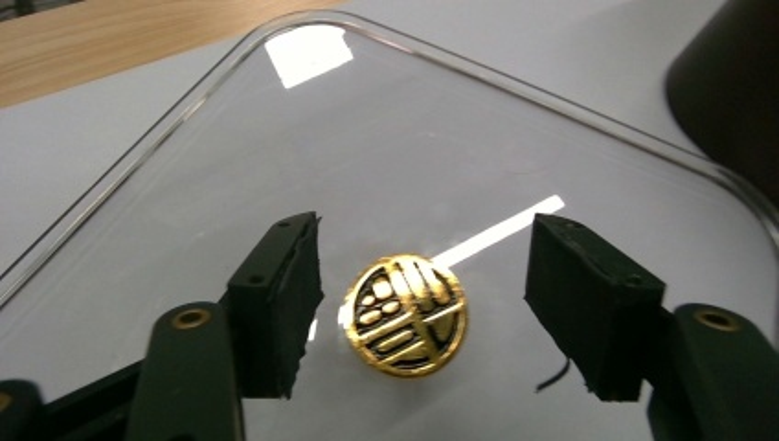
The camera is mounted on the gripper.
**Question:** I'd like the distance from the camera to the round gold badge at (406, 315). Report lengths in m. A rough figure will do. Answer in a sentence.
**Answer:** The round gold badge at (406, 315) appears at a camera distance of 0.14 m.

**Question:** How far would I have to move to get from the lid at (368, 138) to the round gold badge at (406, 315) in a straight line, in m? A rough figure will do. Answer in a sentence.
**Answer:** The vector from the lid at (368, 138) to the round gold badge at (406, 315) has a length of 0.08 m.

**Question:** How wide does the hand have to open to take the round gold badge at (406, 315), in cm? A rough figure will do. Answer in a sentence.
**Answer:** The round gold badge at (406, 315) has a width of 4 cm.

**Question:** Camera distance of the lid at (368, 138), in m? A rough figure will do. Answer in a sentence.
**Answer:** The lid at (368, 138) lies at roughly 0.18 m from the camera.

